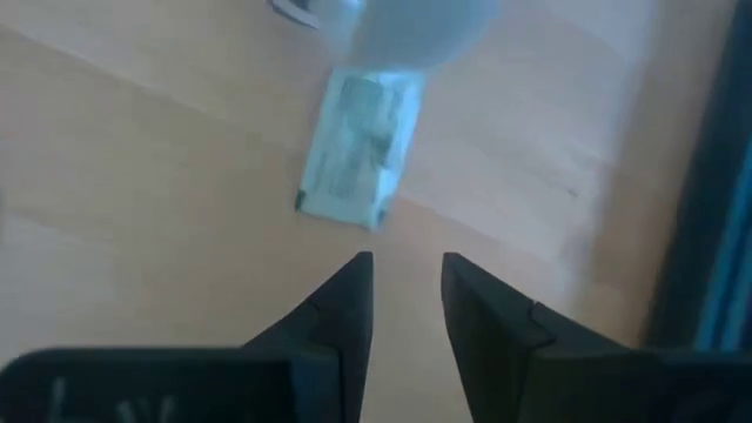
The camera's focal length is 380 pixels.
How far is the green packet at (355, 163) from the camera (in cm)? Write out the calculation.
Physical size ≈ 5.3 cm
Endpoints: (340, 220), (380, 72)
Size in the image = √((380 - 340)² + (220 - 72)²) = 153 px
Depth = focal length × physical size / size in the image = 380 × 5.3 / 153 = 13.2 cm
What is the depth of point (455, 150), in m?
0.14
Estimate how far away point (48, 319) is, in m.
0.11
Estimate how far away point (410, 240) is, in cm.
13.2
